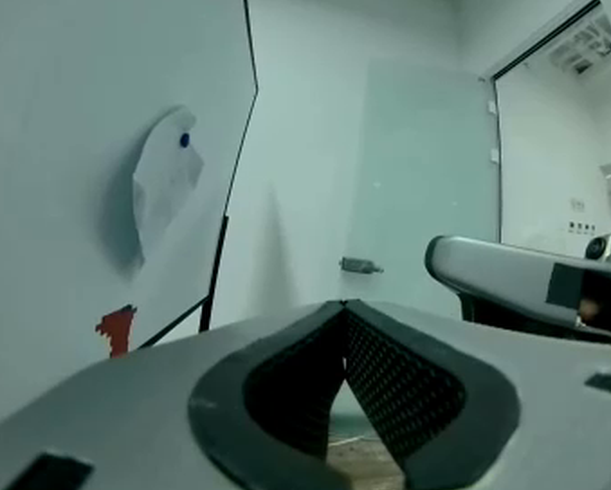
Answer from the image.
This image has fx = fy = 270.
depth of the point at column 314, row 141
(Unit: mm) 1568 millimeters.
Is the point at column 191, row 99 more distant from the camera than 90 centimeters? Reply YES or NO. NO.
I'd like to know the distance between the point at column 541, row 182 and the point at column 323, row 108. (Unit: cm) 198.0 centimeters.
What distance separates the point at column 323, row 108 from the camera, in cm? 156.8 centimeters.
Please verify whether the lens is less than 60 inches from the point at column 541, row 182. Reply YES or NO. NO.
